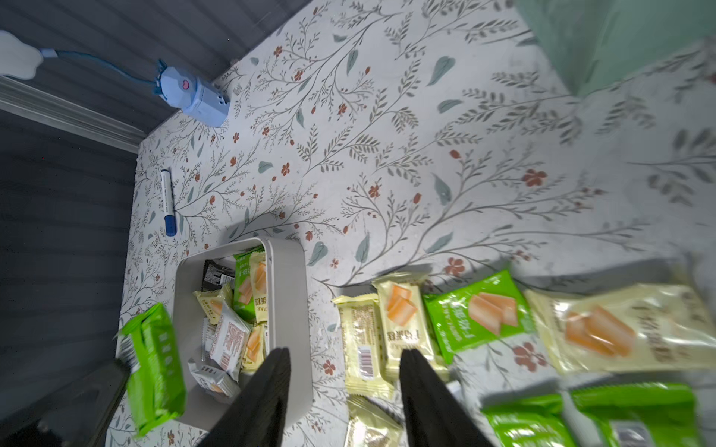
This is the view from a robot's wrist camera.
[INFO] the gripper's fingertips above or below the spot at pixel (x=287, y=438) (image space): above
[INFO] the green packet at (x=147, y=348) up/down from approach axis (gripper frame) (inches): 2.8 down
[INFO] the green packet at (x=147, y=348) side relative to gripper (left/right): left
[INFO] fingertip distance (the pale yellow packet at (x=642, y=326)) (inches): 7.2
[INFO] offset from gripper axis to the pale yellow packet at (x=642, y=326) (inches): 6.9 right, 1.3 down
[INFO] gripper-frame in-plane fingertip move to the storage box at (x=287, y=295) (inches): 2.6 left, 4.1 down
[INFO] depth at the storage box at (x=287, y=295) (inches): 10.7
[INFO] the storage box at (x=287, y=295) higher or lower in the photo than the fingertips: higher
